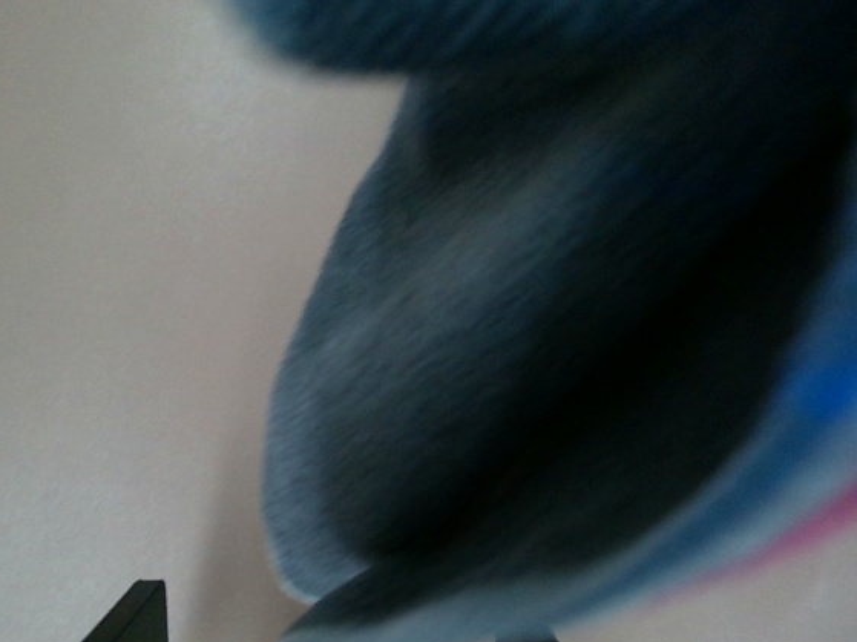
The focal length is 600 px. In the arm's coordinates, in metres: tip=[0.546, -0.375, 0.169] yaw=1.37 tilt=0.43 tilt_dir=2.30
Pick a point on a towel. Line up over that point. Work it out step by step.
Towel: at (566, 394)
Where the gripper would land: (333, 598)
Error right in the image ~ 0.022 m
Error up in the image ~ 0.040 m
Image right, in the arm's axes = (cos(yaw), sin(yaw)) = (cos(1.37), sin(1.37)) = (0.199, 0.980)
Image up, in the arm's axes = (-sin(yaw), cos(yaw)) = (-0.980, 0.199)
Move = error right * image right + error up * image up = 0.022 * (0.199, 0.980) + 0.040 * (-0.980, 0.199) = (-0.035, 0.030) m
Goal = tip + move = (0.546, -0.375) + (-0.035, 0.030) = (0.511, -0.345) m
Distance to move = sqrt((-0.035)**2 + 0.030**2) = 0.046 m
Already lined up (within 0.02 m)? 0.046 >= 0.02, so no
